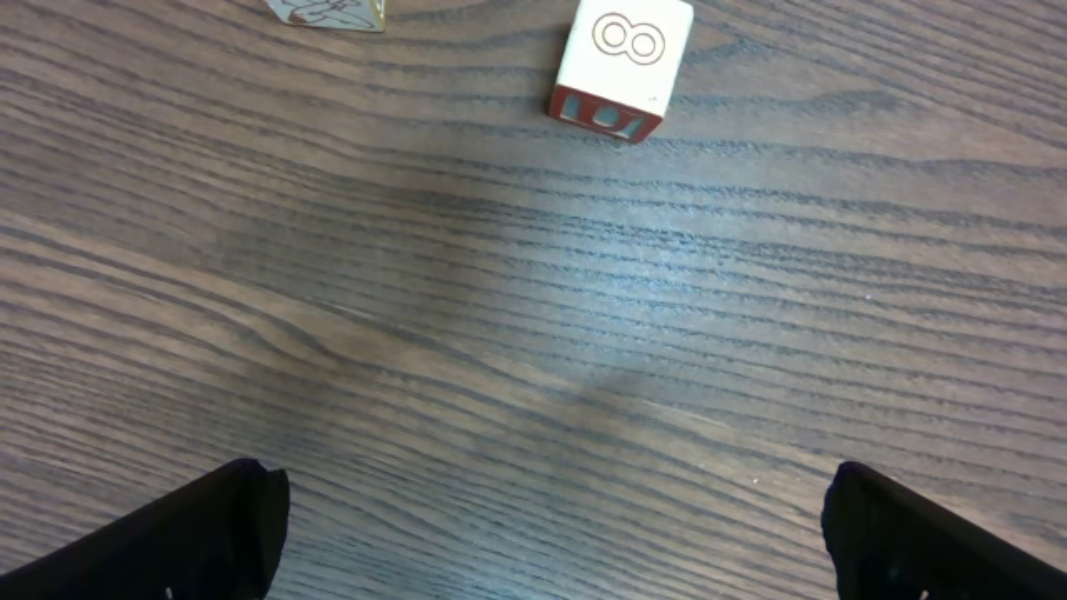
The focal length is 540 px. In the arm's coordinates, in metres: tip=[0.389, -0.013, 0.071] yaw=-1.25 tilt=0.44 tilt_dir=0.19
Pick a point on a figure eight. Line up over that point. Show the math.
Figure eight: pixel (621, 62)
Where the gripper would land: (517, 404)
Offset right in the image ≈ 0.025 m
Offset up in the image ≈ 0.094 m
Image right, in the arm's axes = (cos(yaw), sin(yaw)) = (cos(-1.25), sin(-1.25)) = (0.315, -0.949)
Image up, in the arm's axes = (-sin(yaw), cos(yaw)) = (0.949, 0.315)
Move = offset right × image right + offset up × image up = 0.025 × (0.315, -0.949) + 0.094 × (0.949, 0.315) = (0.097, 0.006) m
New position = tip + move = (0.389, -0.013) + (0.097, 0.006) = (0.486, -0.007) m
Distance to move = √(0.097² + 0.006²) = 0.097 m
Lined up before moving (within 0.02 m)? 0.097 ≥ 0.02, so no
